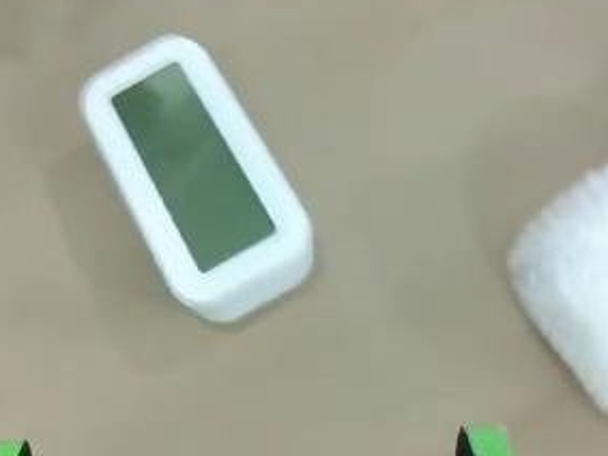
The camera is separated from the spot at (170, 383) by 381 millimetres.
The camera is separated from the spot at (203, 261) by 352 millimetres.
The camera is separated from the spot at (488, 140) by 410 millimetres.
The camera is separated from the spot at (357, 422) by 367 millimetres.
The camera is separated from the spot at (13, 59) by 455 millimetres.
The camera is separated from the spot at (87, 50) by 451 millimetres.
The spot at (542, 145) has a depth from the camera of 407 millimetres.
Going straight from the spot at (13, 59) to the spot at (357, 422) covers 297 millimetres.
